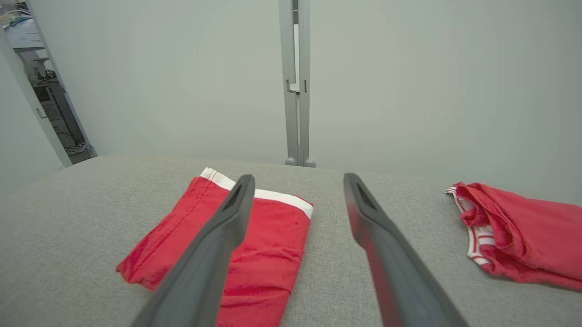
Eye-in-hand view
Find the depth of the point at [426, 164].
Roughly 682 millimeters

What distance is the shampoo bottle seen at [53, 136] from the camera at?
The camera can't see the shampoo bottle from here.

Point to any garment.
[273, 245]

